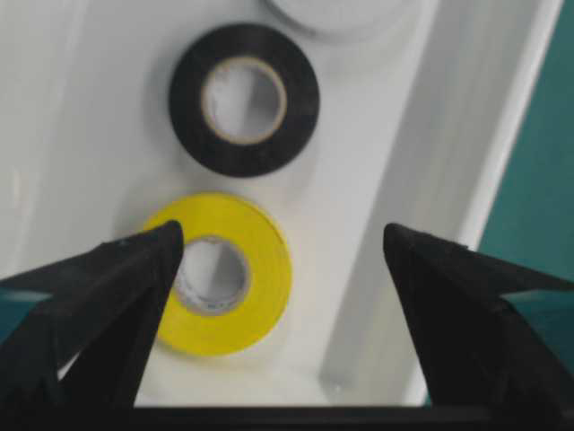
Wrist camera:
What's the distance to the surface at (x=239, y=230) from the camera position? 249 mm
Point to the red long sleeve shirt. Red long sleeve shirt not found
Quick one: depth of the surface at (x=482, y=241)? 276 mm
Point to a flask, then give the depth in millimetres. Not in the image
